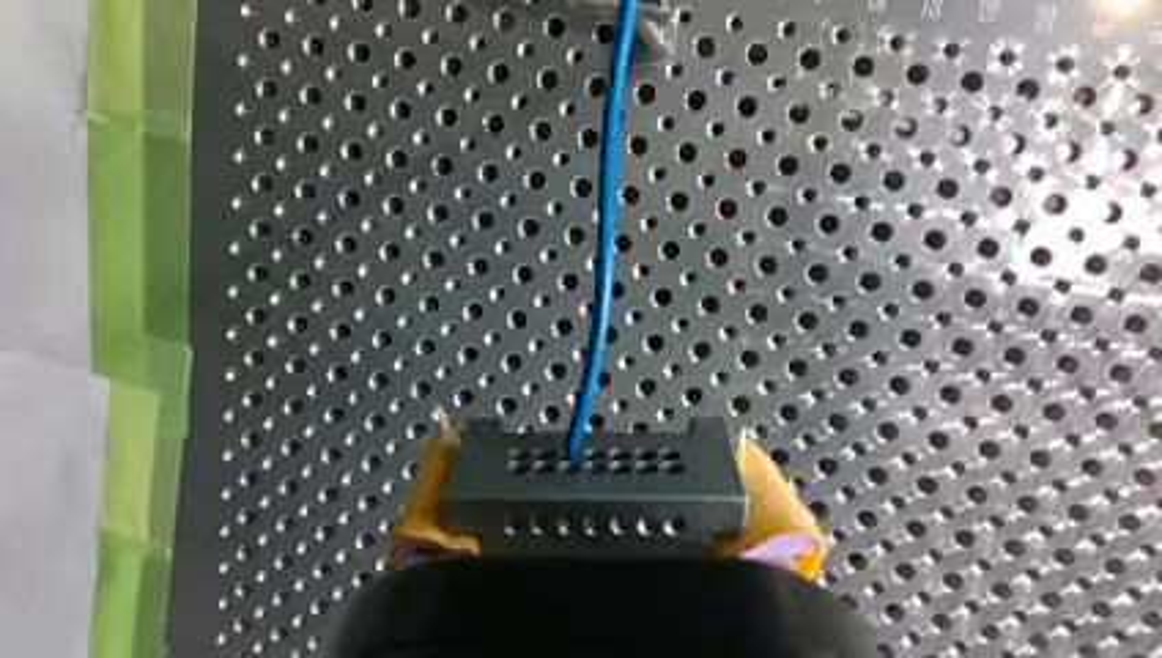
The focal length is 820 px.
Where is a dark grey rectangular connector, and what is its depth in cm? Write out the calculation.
Pixel: (650, 497)
Edge pixels: (448, 488), (744, 488)
Span in pixels = 744 - 448 = 296 px
Real span: about 4.1 cm
Distance = focal length * real span / span in pixels = 820 * 4.1 / 296 = 11.4 cm
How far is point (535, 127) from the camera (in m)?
0.340
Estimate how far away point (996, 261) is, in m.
0.321
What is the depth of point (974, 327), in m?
0.328
